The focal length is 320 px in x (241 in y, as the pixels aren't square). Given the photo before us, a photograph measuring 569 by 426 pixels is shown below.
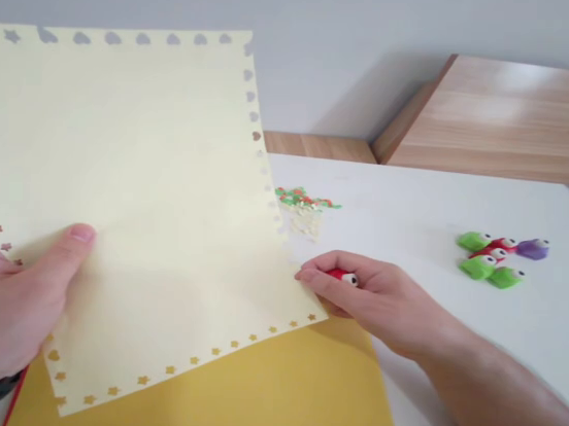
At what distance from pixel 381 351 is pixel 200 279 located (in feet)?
0.66

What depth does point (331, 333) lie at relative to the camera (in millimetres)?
300

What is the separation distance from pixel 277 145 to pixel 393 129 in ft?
1.11

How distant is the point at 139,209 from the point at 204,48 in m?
0.15

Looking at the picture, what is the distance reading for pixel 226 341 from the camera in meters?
0.22

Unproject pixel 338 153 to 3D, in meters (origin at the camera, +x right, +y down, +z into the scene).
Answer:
(0.151, -0.229, 1.062)

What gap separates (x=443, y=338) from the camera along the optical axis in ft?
0.75

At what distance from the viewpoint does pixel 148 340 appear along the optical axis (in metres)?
0.20

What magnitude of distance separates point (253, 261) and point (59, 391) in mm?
176

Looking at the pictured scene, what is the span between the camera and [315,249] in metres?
0.38

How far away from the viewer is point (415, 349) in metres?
0.24

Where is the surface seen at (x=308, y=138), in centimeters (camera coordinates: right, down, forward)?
(6.2, -29.5, 107.4)

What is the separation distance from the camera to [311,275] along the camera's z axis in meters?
0.27

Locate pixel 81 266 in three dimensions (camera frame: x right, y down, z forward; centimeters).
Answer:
(-13.9, 4.7, 19.6)

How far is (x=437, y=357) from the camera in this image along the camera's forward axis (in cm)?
23.3

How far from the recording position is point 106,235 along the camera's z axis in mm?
213

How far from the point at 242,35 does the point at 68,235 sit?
0.21 m

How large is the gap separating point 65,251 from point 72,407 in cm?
12.8
